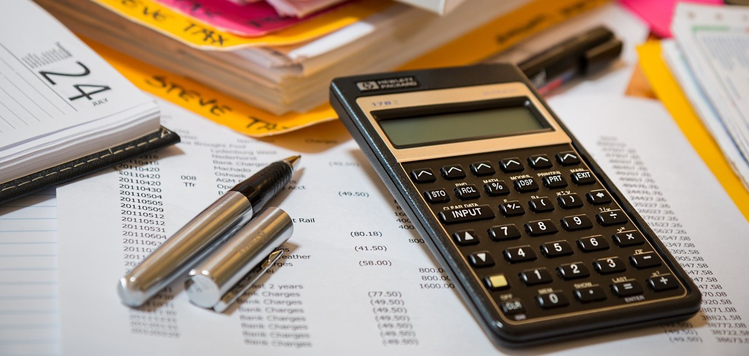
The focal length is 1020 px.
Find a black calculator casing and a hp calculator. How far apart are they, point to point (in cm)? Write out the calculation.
Black calculator casing: pixel (458, 255), depth ~ 39.6 cm
Hp calculator: pixel (513, 205), depth ~ 41.9 cm
Difference across the image ~ 3.1 cm
Depth difference = 41.9 - 39.6 = 2.3 cm
Straight-line distance = sqrt(difference across the image**2 + depth difference**2) = sqrt(3.1**2 + 2.3**2) = 3.9 cm
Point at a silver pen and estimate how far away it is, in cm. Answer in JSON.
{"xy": [204, 233], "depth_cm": 39.4}
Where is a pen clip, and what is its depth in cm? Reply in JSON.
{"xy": [247, 281], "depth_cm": 39.6}
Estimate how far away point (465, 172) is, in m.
0.432
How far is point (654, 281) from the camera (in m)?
0.399
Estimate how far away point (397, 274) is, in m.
0.413
